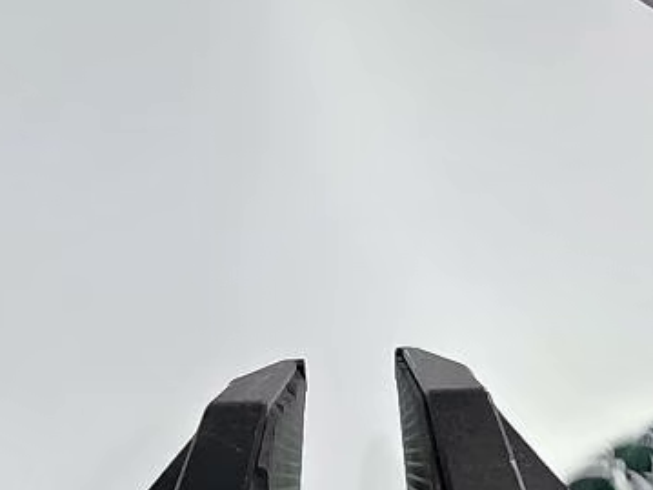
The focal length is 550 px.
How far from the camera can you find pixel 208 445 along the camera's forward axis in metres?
0.065

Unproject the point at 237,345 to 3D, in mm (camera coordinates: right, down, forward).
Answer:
(-26, 29, 159)

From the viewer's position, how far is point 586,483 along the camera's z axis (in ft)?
0.425

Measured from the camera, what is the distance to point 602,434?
0.152m

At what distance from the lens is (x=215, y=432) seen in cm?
6.7

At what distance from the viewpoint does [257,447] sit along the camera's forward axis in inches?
2.54

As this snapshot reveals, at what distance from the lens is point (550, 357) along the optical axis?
0.546 ft

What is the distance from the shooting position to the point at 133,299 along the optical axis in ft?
0.547

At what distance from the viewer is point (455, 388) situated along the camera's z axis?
7.2cm

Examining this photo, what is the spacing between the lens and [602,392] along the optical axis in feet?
0.528
